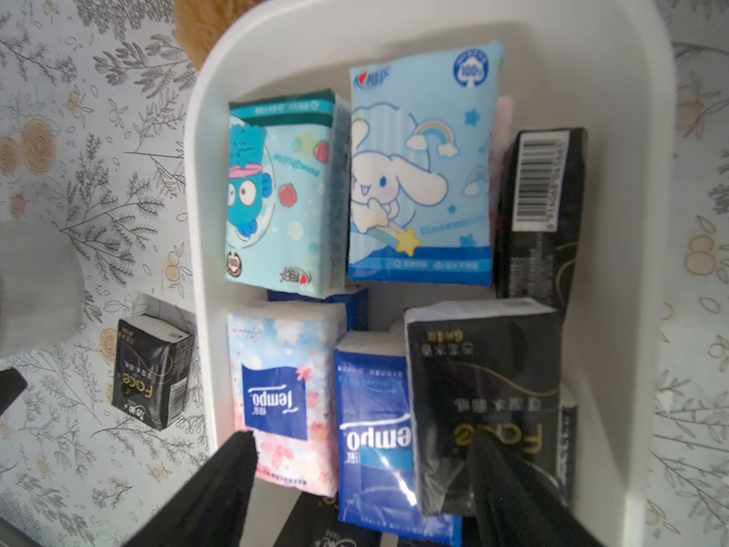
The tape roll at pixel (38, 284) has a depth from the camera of 22 cm.
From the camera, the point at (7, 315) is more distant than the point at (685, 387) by 6 cm.
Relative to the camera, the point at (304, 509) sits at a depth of 15 cm.
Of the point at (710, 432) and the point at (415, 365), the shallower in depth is the point at (415, 365).
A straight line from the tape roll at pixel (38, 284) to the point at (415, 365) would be 28 cm long.
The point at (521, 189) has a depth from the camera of 11 cm.
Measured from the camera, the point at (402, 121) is 10 cm away.
